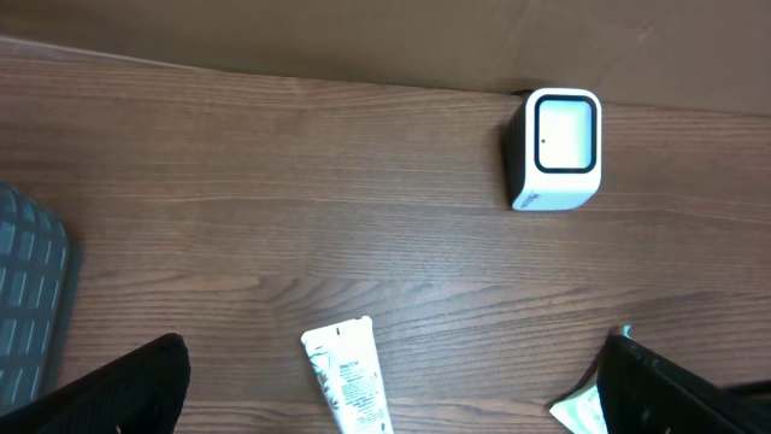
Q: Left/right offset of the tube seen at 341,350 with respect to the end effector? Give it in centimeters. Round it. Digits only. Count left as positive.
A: 4
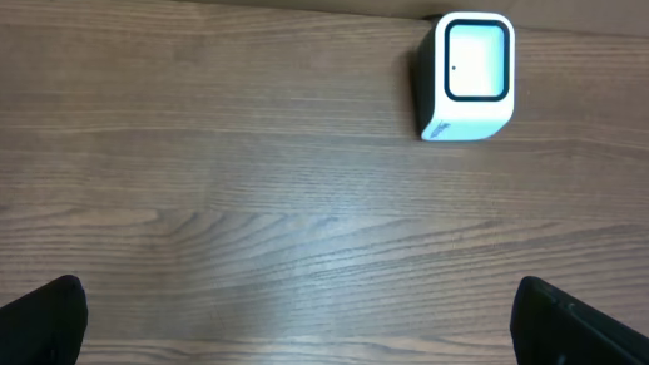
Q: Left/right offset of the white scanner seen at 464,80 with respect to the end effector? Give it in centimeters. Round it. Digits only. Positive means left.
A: -18
